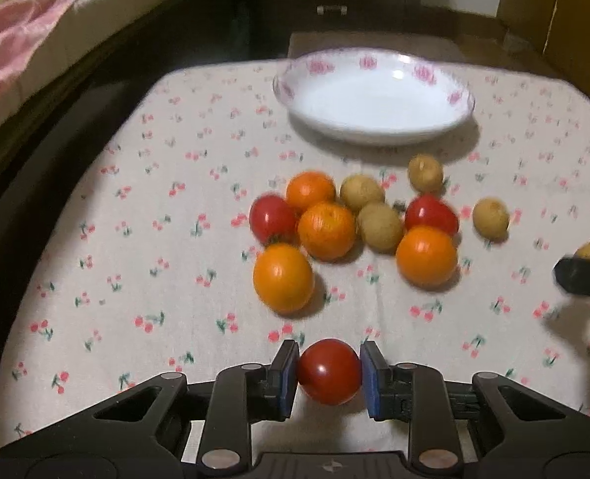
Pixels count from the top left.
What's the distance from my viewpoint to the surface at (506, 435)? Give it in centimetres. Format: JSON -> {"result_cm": 5.8}
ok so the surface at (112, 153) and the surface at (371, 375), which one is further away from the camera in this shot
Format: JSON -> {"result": "surface at (112, 153)"}
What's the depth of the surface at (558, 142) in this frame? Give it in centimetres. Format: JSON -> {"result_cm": 29.8}
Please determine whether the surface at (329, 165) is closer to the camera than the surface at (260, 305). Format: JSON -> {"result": false}
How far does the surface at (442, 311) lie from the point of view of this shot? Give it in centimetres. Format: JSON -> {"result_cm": 19.1}
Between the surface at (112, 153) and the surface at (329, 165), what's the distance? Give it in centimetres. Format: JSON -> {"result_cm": 19.8}
